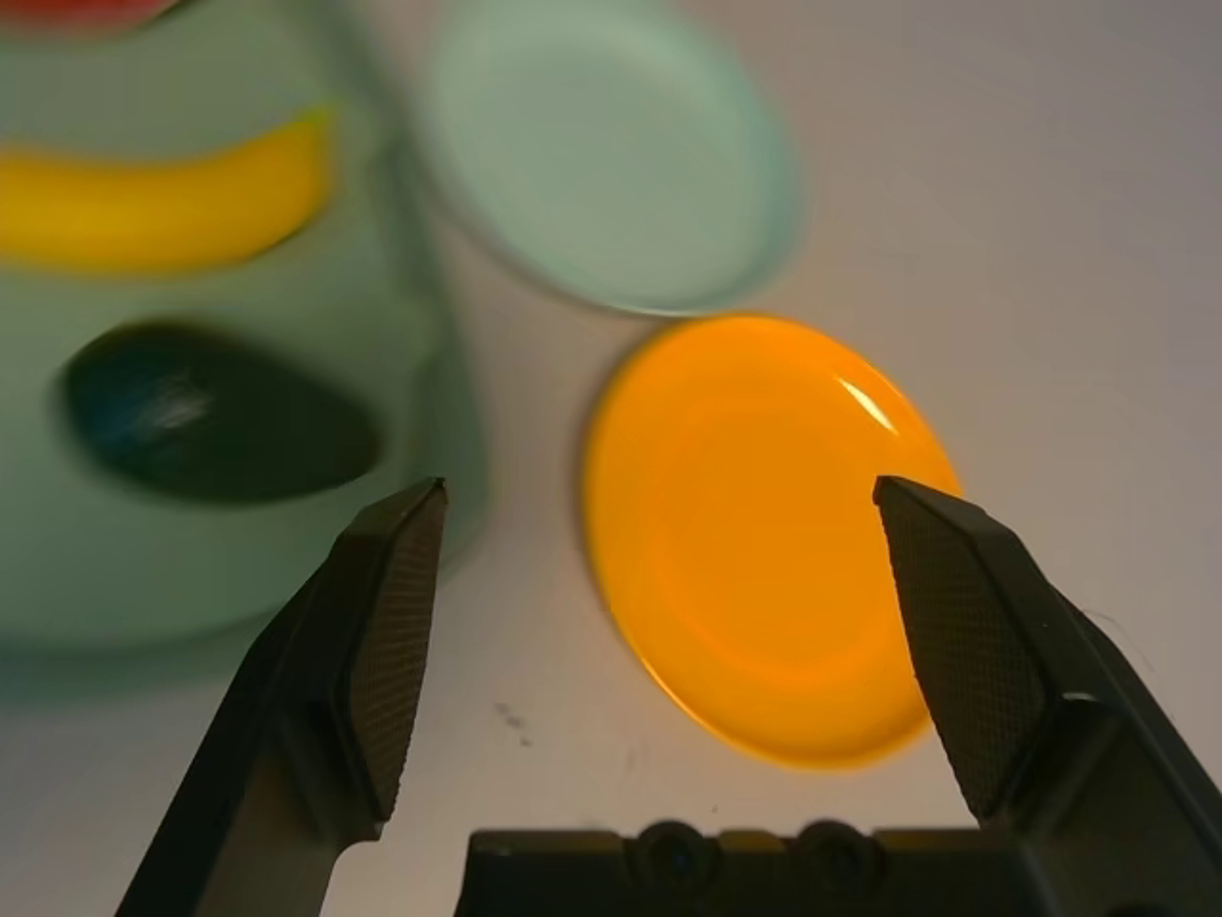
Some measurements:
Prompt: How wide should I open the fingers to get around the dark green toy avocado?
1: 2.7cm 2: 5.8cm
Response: 2

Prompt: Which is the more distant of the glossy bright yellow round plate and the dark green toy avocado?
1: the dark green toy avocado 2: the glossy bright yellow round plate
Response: 2

